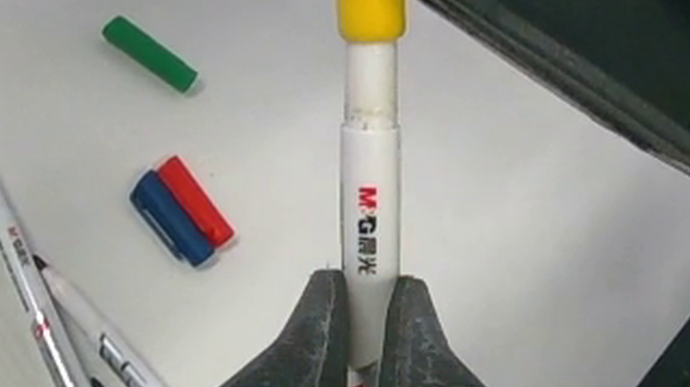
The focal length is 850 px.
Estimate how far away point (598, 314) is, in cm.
44.1
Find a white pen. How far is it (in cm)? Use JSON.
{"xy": [48, 331], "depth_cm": 29.9}
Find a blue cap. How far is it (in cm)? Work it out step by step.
Location: (152, 202)
Edges: (139, 181), (202, 263)
Size in the image = √((202 − 139)² + (263 − 181)²) = 103 px
Actual size ≈ 4.1 cm
Distance from the camera = focal length × actual size ÷ size in the image = 850 × 4.1 ÷ 103 = 33.8 cm
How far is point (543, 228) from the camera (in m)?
0.446
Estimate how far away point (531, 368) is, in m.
0.405
